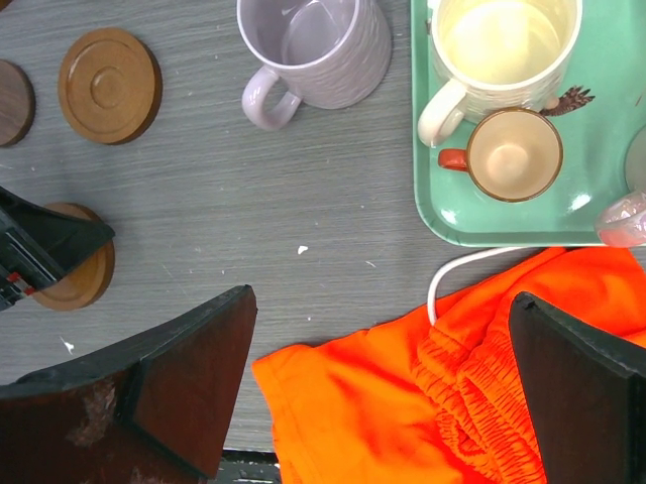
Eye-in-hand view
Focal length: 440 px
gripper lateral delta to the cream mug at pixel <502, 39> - 9.5 cm right
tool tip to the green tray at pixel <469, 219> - 22.9 cm
